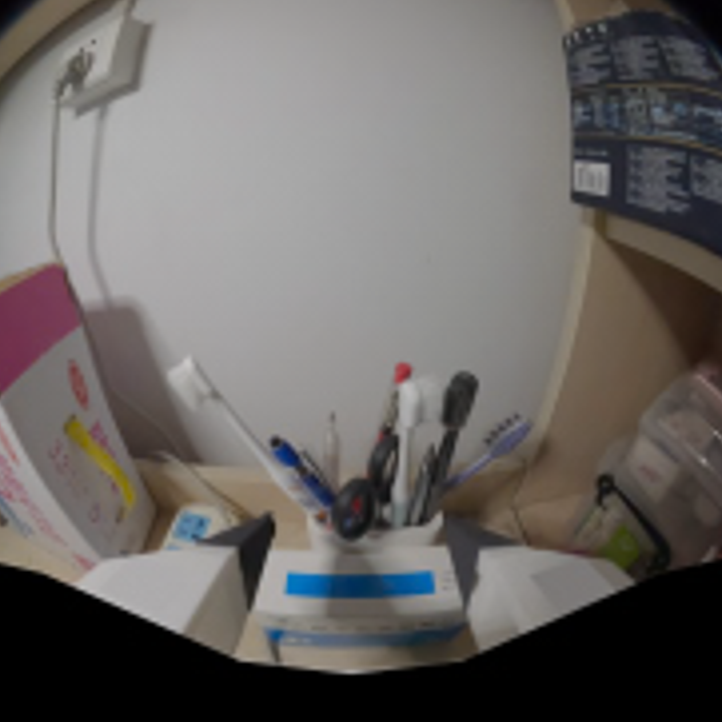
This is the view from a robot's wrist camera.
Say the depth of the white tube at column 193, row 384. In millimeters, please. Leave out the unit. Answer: 145
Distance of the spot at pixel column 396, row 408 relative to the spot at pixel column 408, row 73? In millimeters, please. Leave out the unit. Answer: 264
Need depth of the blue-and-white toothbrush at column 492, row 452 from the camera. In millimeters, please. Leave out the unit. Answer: 192
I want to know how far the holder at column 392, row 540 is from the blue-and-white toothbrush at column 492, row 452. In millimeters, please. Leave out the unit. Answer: 84
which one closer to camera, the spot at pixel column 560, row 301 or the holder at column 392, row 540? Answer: holder at column 392, row 540
